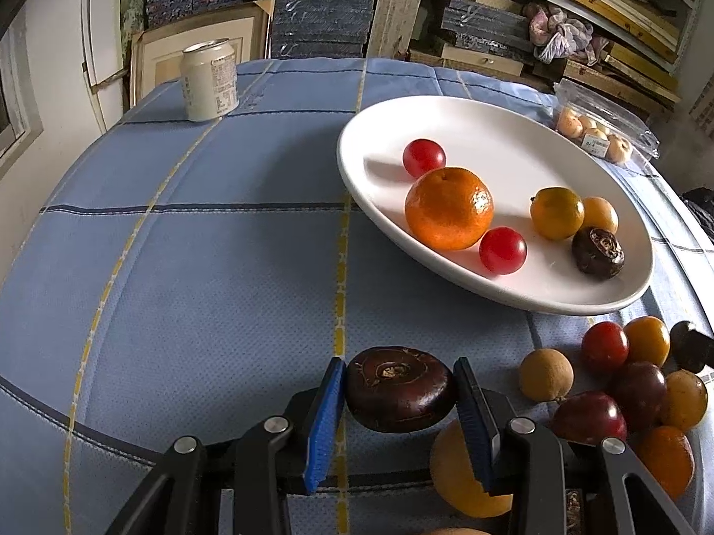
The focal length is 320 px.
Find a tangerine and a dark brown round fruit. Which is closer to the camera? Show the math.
Tangerine: at (448, 206), depth ≈ 15.1 cm
Dark brown round fruit: at (397, 389), depth ≈ 9.9 cm
Compare the depths: 9.9 < 15.1
Answer: dark brown round fruit
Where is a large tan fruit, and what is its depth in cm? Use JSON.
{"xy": [451, 471], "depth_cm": 9.7}
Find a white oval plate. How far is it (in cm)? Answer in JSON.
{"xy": [514, 154], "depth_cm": 28.0}
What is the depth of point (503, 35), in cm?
90.1
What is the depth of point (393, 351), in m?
0.12
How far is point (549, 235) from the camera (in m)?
0.20
